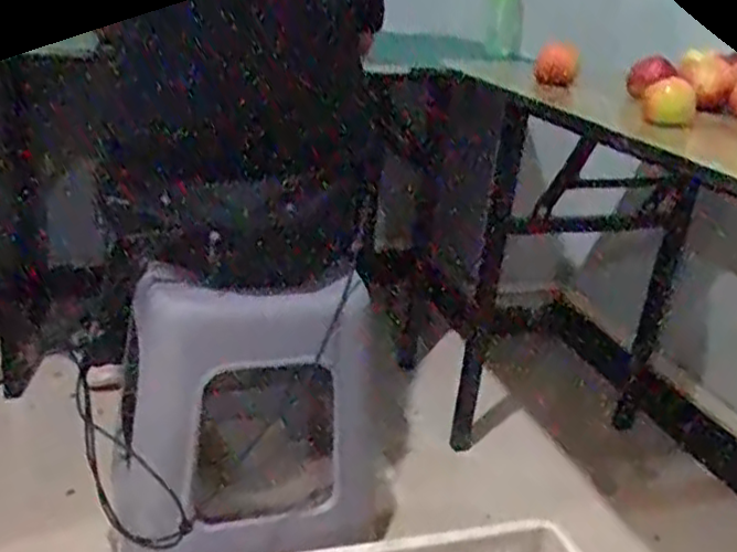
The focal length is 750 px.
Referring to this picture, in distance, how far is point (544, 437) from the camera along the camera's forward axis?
1.50 metres

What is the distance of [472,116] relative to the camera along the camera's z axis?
1273 mm

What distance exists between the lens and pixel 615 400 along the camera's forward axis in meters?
1.50

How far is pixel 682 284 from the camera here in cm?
145.2

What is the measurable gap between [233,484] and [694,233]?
37.95 inches

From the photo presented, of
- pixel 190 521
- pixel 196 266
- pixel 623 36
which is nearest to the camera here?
pixel 196 266

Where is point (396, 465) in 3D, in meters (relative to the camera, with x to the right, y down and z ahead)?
(0.055, 0.372, 1.475)

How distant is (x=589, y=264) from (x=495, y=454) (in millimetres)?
420

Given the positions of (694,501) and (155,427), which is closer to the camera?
(155,427)

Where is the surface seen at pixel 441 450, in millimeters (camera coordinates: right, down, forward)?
(145, 346, 1481)

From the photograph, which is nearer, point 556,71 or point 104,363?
point 556,71

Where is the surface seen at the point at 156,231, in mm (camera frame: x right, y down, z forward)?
(-229, -48, 808)

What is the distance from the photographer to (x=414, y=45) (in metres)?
1.41

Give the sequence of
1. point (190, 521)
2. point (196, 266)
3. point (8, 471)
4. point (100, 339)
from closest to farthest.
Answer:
point (196, 266) < point (190, 521) < point (8, 471) < point (100, 339)

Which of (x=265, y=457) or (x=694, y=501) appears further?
(x=694, y=501)

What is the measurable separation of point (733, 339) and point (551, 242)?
39.3 cm

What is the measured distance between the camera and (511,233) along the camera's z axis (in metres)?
1.43

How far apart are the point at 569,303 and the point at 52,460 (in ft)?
3.25

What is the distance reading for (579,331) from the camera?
4.975 ft

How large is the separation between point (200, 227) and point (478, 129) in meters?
0.62

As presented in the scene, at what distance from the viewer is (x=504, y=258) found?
145.7 centimetres

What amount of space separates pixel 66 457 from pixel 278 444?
0.41 metres

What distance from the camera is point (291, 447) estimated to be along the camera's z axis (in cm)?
104.6
